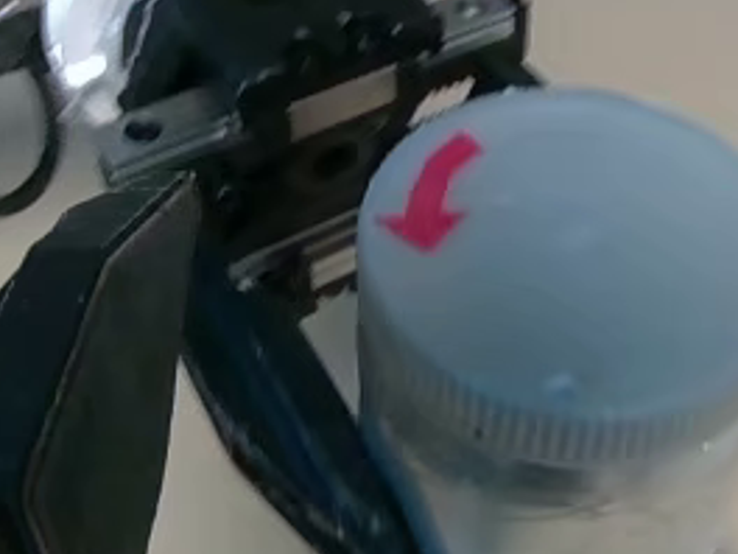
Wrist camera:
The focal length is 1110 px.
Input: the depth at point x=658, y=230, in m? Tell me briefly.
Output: Point x=658, y=230 sits 0.140 metres from the camera.
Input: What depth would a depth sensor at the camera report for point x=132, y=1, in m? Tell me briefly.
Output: The scene depth at point x=132, y=1 is 0.205 metres.
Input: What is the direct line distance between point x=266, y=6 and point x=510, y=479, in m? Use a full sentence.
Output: The real-world distance between point x=266, y=6 and point x=510, y=479 is approximately 0.099 metres.
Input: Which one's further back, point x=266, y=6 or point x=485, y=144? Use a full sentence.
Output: In terms of distance to the camera, between point x=266, y=6 and point x=485, y=144 the larger belongs to point x=266, y=6.
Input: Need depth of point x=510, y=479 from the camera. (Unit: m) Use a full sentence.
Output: The estimated depth of point x=510, y=479 from the camera is 0.138 metres.
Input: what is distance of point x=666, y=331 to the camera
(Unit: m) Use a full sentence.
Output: In this image, the depth of point x=666, y=331 is roughly 0.132 metres.
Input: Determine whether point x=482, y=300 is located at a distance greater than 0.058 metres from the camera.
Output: yes
